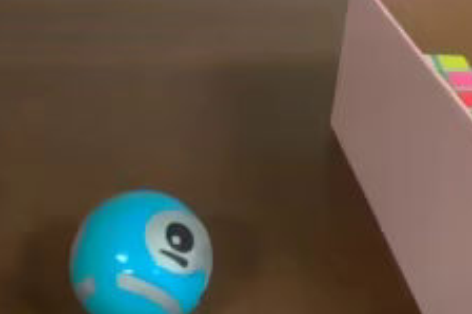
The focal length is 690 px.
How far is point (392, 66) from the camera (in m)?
0.331
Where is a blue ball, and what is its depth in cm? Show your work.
Position in the image: (144, 243)
Edge pixels: (90, 313), (191, 212)
Size in the image = √((191 − 90)² + (313 − 212)²) = 143 px
True size ≈ 5.5 cm
Distance from the camera = focal length × true size / size in the image = 690 × 5.5 / 143 = 26.5 cm
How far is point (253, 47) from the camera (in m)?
0.518
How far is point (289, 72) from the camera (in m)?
0.487
